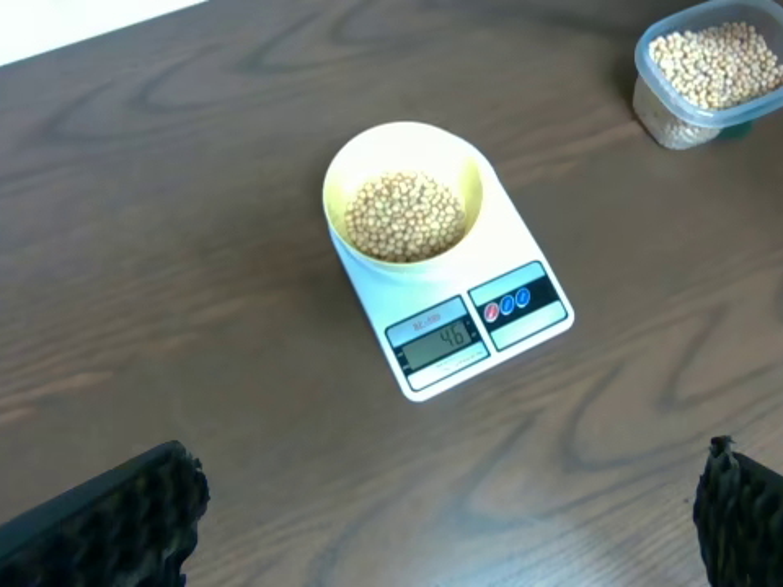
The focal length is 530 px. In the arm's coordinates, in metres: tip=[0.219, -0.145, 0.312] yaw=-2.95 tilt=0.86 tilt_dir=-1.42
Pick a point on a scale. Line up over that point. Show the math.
Scale: at (468, 307)
Going straight down, the gripper lands at: (430, 507)
Offset right in the image ~ 0.026 m
Offset up in the image ~ 0.150 m
Image right, in the arm's axes = (cos(yaw), sin(yaw)) = (cos(-2.95), sin(-2.95)) = (-0.982, -0.190)
Image up, in the arm's axes = (-sin(yaw), cos(yaw)) = (0.190, -0.982)
Move = offset right * image right + offset up * image up = 0.026 * (-0.982, -0.190) + 0.150 * (0.190, -0.982) = (0.003, -0.152) m
Target = tip + move = (0.219, -0.145) + (0.003, -0.152) = (0.222, -0.297) m
Length of the move = sqrt(0.003**2 + (-0.152)**2) = 0.152 m
Already lined up (within 0.02 m)? 0.152 >= 0.02, so no
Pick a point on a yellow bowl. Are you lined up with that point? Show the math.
Yellow bowl: at (395, 147)
Going straight down, the gripper lands at: (430, 507)
Offset right in the image ~ -0.036 m
Offset up in the image ~ 0.262 m
Image right, in the arm's axes = (cos(yaw), sin(yaw)) = (cos(-2.95), sin(-2.95)) = (-0.982, -0.190)
Image up, in the arm's axes = (-sin(yaw), cos(yaw)) = (0.190, -0.982)
Move = offset right * image right + offset up * image up = -0.036 * (-0.982, -0.190) + 0.262 * (0.190, -0.982) = (0.085, -0.250) m
Target = tip + move = (0.219, -0.145) + (0.085, -0.250) = (0.304, -0.395) m
Length of the move = sqrt(0.085**2 + (-0.250)**2) = 0.264 m
Lined up (within 0.02 m)? 0.264 >= 0.02, so no
